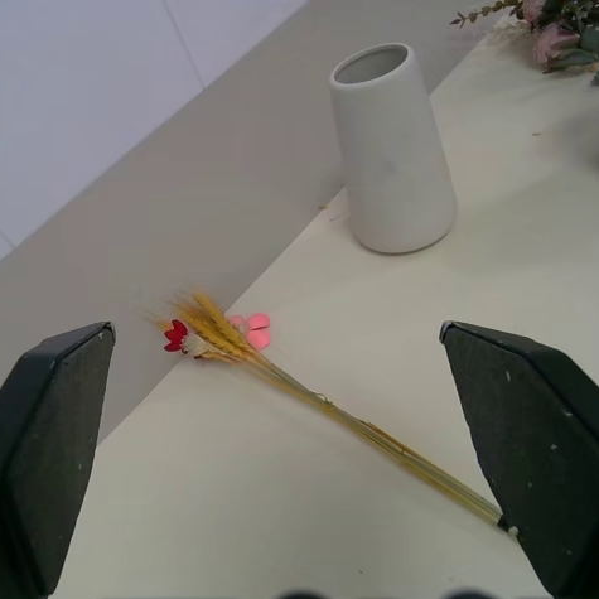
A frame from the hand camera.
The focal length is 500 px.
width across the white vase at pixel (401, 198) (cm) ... 6.5
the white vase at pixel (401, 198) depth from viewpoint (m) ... 0.349
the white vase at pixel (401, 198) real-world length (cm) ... 14.4
